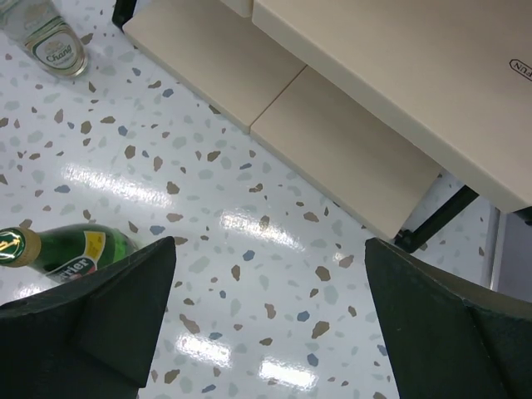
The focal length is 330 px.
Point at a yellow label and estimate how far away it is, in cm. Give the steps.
Position in the image: (95, 238)
Endpoints: (94, 232), (94, 261)
Size in the image = 261 - 232 = 29 px
Real size ~ 2.8 cm
Distance from the camera = focal length * real size / size in the image = 330 * 2.8 / 29 = 31.9 cm
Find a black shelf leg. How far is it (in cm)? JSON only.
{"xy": [409, 240], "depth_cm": 40.5}
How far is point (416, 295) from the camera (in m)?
0.096
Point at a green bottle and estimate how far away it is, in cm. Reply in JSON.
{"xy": [69, 253], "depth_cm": 27.2}
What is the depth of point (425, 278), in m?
0.092
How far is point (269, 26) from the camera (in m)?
0.231
